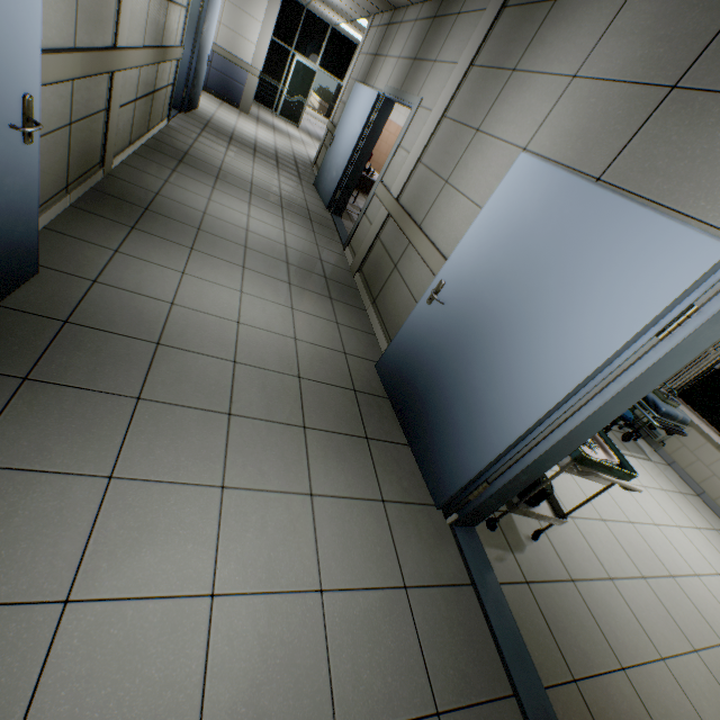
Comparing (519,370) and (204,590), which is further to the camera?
(519,370)

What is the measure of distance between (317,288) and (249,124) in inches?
321

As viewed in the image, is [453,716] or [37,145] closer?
[453,716]

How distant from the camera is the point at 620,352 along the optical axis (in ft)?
5.63

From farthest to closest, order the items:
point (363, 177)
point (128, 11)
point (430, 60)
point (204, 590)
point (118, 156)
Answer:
point (363, 177), point (430, 60), point (118, 156), point (128, 11), point (204, 590)

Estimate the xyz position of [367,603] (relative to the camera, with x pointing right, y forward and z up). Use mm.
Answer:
(36, 1790, -1211)

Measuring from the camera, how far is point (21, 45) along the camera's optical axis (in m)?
1.56

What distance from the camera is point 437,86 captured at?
4266 millimetres

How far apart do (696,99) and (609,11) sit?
1159 mm

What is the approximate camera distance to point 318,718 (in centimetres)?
138

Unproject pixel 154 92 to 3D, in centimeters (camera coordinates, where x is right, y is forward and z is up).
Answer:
(-277, 486, 361)

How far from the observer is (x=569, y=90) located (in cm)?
247

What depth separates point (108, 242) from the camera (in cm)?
294

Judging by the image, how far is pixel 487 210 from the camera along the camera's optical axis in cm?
257

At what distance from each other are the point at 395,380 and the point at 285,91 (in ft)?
46.1

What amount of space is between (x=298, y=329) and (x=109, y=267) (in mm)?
1522

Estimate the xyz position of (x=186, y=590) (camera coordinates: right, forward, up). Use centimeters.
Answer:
(-71, 148, -95)

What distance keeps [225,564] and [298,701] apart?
23.2 inches

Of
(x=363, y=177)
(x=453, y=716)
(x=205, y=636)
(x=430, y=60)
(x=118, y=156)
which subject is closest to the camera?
(x=205, y=636)

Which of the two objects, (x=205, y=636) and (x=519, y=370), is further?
(x=519, y=370)

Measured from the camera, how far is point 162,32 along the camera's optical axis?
443 cm

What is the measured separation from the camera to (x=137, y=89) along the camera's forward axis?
13.5 feet

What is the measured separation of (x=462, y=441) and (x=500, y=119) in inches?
107
